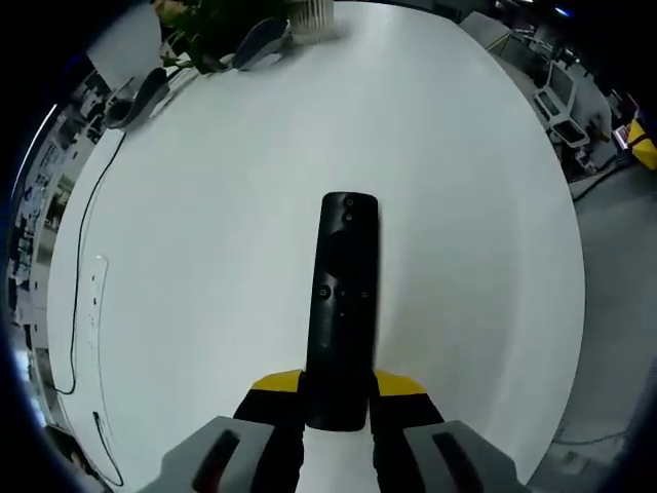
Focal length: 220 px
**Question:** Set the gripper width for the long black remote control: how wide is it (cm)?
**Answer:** 3.5

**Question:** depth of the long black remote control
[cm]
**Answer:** 10.3

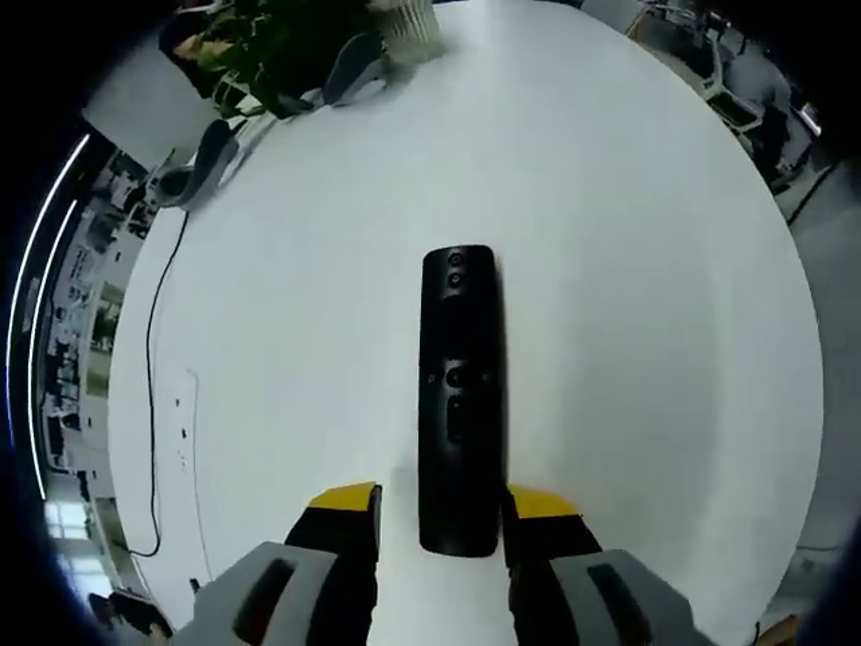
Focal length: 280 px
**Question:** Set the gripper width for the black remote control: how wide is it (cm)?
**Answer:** 3.9

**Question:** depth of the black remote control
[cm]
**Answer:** 11.6

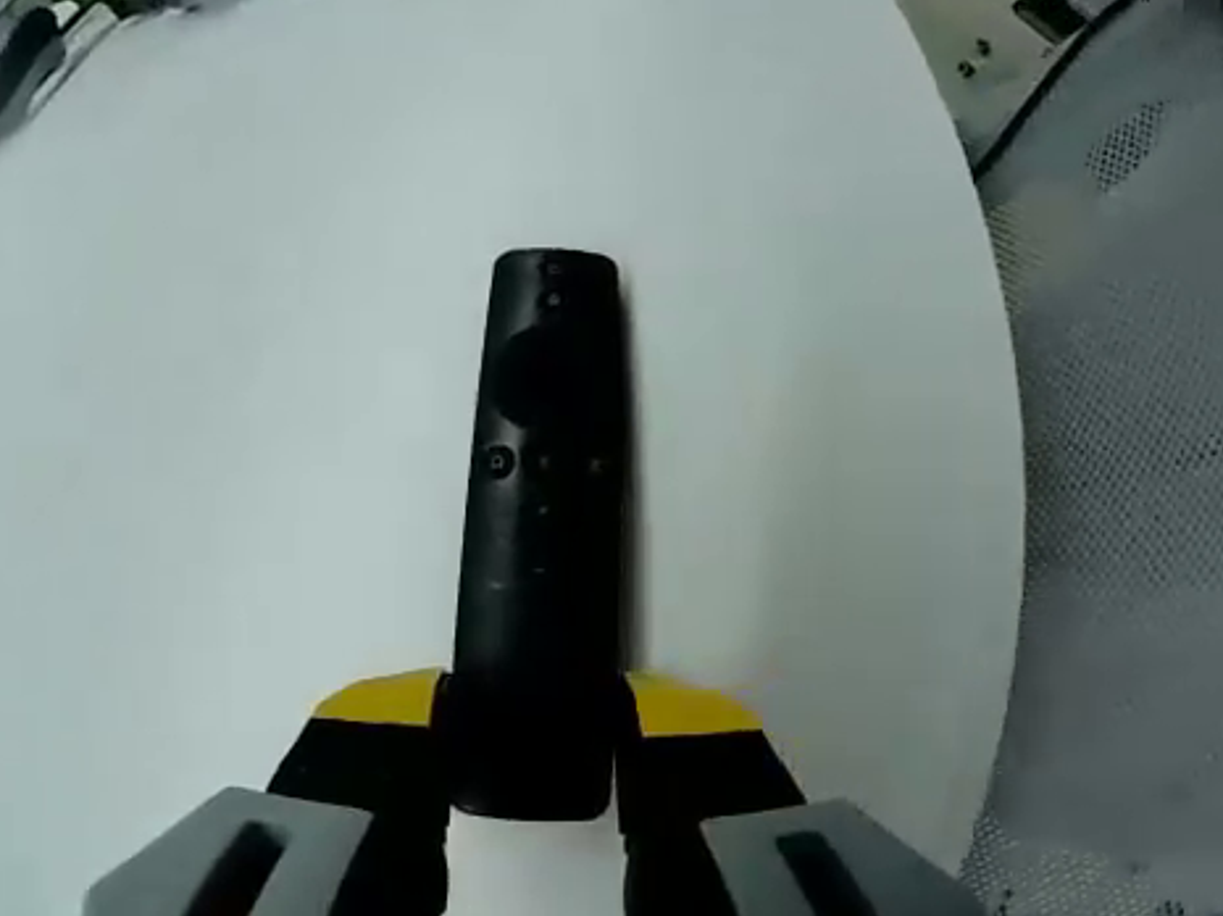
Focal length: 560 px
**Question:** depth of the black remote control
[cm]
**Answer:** 10.3

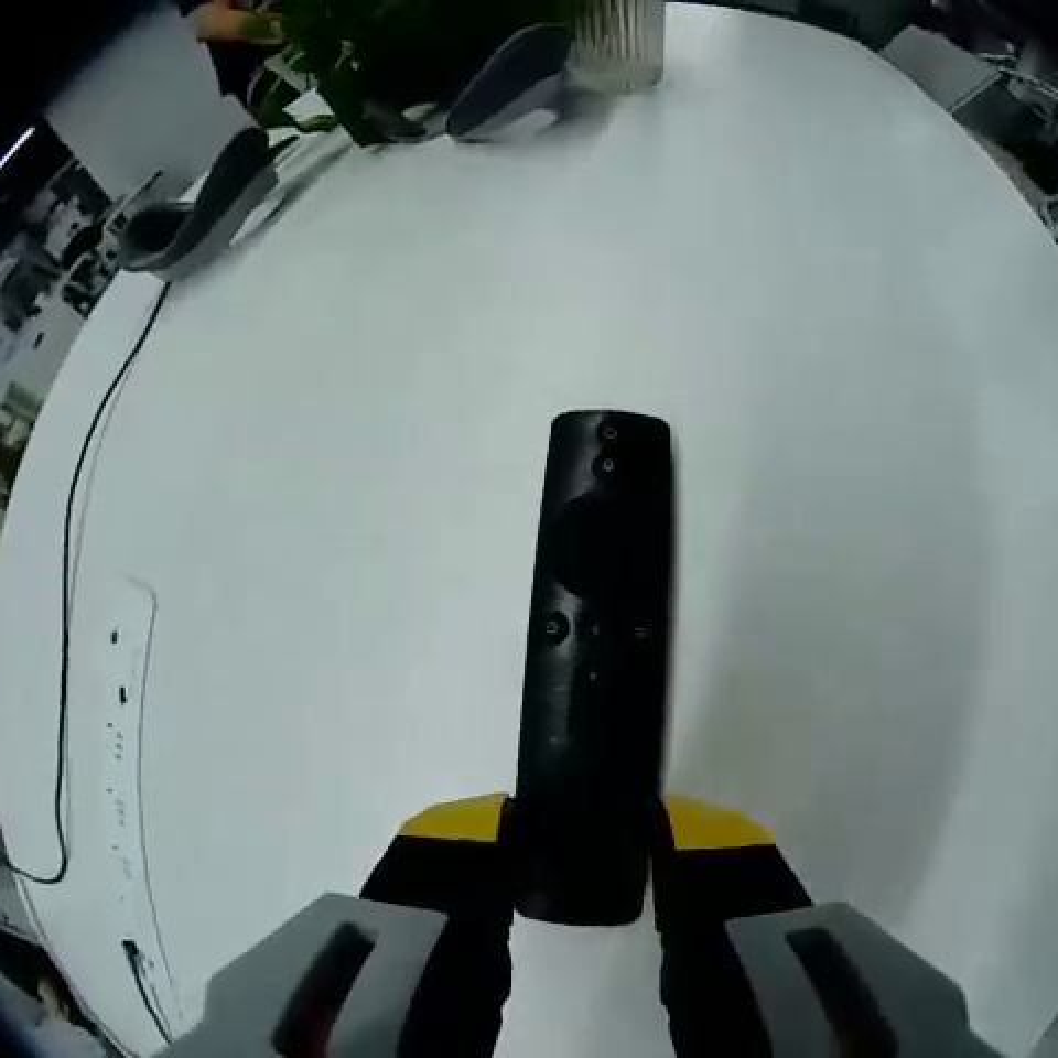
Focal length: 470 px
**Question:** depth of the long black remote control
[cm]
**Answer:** 10.3

